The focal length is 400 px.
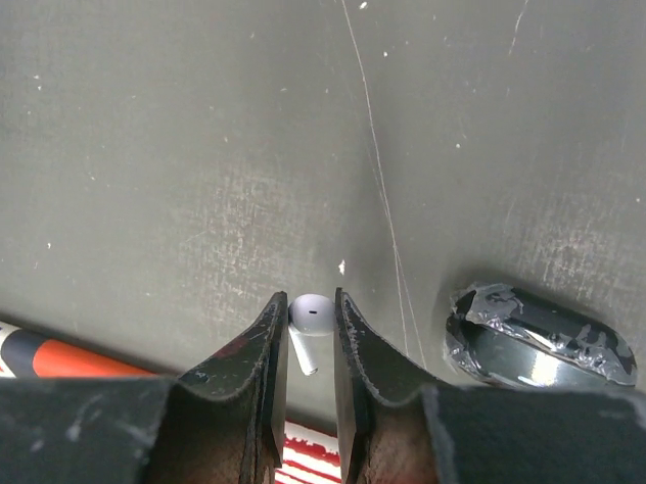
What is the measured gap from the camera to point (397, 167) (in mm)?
165

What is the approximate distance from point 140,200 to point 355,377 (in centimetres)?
16.6

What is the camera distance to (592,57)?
0.459ft

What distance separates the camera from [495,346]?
144 mm

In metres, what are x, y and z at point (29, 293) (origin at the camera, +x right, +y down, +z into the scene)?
(-0.174, 0.031, 0.235)

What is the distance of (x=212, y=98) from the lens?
0.18m

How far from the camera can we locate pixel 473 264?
0.16 meters

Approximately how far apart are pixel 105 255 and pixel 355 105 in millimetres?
153

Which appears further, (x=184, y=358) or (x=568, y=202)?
(x=184, y=358)

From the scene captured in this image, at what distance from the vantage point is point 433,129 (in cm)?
15.9

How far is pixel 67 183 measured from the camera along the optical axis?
212 mm

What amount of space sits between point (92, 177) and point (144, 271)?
0.06 metres

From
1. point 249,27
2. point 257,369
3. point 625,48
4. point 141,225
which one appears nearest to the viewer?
point 257,369

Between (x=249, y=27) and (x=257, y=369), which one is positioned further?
(x=249, y=27)

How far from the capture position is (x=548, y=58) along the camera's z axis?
14.3 centimetres

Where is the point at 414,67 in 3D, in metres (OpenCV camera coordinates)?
(0.036, -0.068, 0.156)

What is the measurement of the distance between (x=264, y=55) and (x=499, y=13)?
0.09 metres

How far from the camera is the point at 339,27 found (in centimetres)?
16.1

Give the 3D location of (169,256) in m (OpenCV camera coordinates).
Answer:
(-0.078, 0.008, 0.203)

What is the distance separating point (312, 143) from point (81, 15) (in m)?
0.13

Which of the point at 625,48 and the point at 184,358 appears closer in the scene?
the point at 625,48

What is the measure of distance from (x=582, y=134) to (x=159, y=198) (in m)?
0.18

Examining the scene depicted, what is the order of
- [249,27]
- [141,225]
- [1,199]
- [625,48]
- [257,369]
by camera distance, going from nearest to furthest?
1. [257,369]
2. [625,48]
3. [249,27]
4. [141,225]
5. [1,199]
